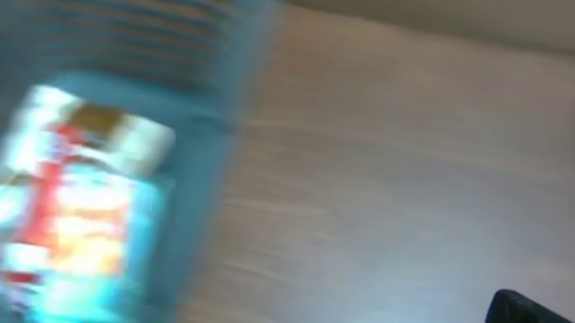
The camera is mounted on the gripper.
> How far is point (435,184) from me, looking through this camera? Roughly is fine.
That's 53 centimeters.
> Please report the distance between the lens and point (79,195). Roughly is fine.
Its depth is about 44 centimeters.
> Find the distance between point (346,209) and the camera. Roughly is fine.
Roughly 51 centimeters.
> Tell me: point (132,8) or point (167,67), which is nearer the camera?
Should be point (132,8).
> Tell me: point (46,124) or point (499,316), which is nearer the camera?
Should be point (499,316).
